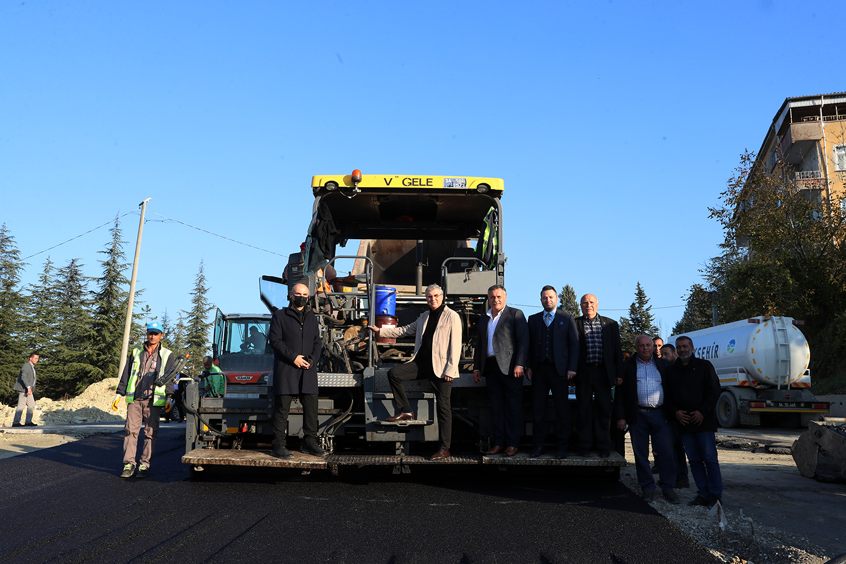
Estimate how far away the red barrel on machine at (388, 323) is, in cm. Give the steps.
Edge pixels: (386, 315), (386, 343)
Actual size ≈ 33.7 cm
Size in pixels = 343 - 315 = 28 px
Focal length ≈ 650 px
Depth = focal length * actual size / size in pixels = 650 * 33.7 / 28 = 782.3 cm
